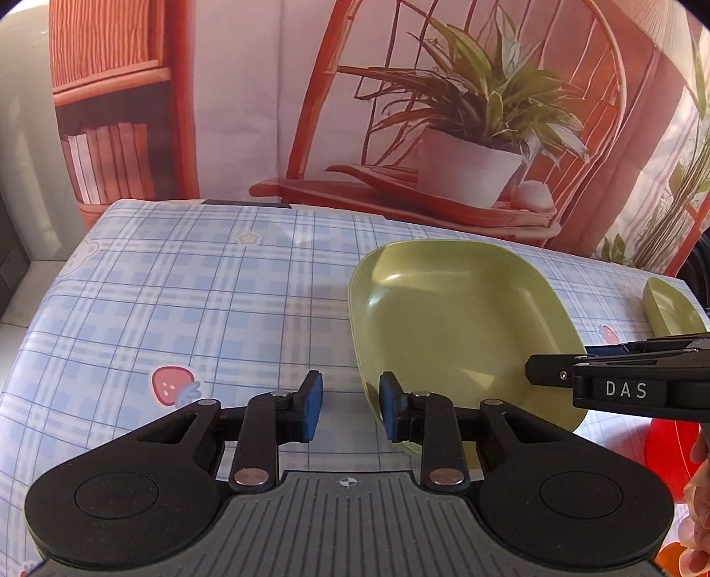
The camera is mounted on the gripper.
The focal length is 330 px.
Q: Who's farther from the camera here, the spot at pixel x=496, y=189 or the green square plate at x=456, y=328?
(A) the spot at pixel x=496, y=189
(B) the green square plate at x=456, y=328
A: (A) the spot at pixel x=496, y=189
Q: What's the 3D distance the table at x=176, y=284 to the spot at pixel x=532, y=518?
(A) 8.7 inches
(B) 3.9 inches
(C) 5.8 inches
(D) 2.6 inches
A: (A) 8.7 inches
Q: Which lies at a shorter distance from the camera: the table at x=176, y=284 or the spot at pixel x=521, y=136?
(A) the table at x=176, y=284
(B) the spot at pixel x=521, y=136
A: (A) the table at x=176, y=284
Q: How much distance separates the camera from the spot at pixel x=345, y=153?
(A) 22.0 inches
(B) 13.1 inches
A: (B) 13.1 inches
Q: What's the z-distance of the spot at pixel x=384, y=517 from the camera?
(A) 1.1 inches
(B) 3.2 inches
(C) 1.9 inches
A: (C) 1.9 inches
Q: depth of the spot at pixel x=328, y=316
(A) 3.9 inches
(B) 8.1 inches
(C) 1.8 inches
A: (B) 8.1 inches
